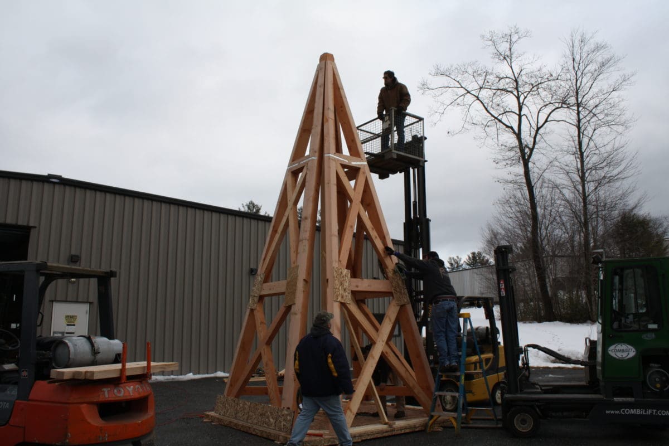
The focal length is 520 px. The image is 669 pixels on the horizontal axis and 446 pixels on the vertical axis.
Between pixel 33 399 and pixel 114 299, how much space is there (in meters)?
10.3

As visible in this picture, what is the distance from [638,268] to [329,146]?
5010 mm

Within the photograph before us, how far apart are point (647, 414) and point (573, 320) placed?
18690 millimetres

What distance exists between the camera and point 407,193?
404 inches

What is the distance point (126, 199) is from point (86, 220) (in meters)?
1.31

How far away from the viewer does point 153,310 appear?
15.3m

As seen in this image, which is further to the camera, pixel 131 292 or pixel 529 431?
pixel 131 292

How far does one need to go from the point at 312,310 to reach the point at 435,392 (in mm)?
11610

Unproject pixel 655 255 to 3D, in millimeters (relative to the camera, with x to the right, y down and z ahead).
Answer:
(16767, 1672, 26984)

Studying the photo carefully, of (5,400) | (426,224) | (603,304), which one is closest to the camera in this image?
(5,400)

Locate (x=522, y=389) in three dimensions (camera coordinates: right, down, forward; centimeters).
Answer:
(295, 261, 811)

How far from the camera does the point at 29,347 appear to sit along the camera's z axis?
4.84m

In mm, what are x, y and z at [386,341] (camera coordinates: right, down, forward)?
(794, 1824, 7965)

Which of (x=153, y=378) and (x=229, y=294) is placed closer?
(x=153, y=378)

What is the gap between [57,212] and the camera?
1392 centimetres

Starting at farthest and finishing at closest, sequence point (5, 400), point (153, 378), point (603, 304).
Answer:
point (153, 378)
point (603, 304)
point (5, 400)

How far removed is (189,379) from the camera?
15078 millimetres

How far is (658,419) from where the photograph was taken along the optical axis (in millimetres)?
7004

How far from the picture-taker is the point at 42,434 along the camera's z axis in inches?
185

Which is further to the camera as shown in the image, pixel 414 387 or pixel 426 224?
pixel 426 224

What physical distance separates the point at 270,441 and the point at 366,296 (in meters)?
3.09

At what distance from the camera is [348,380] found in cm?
564

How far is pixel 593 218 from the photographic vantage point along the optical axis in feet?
86.1
